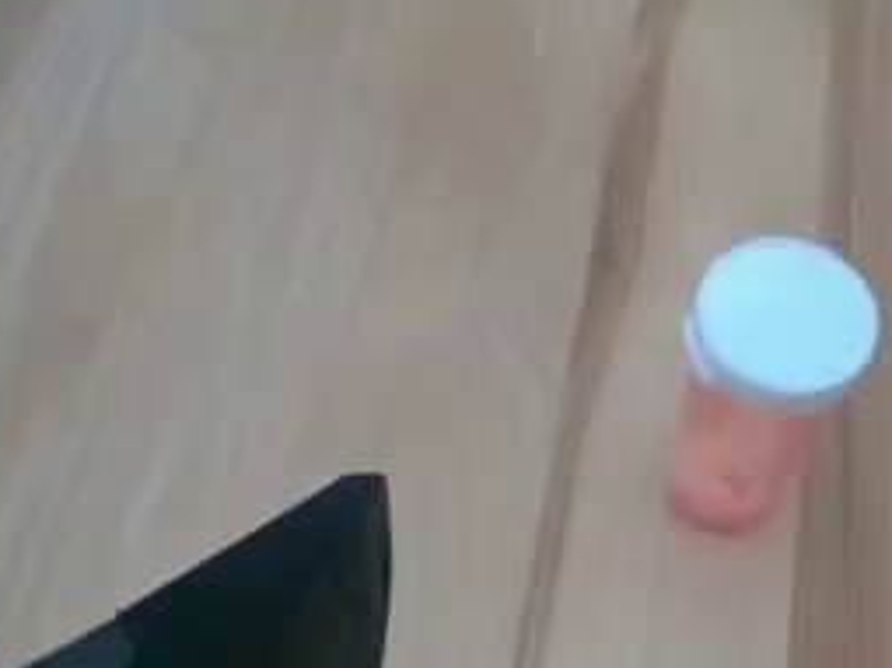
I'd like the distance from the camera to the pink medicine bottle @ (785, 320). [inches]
6.4 in
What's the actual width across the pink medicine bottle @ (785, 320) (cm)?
2.1 cm
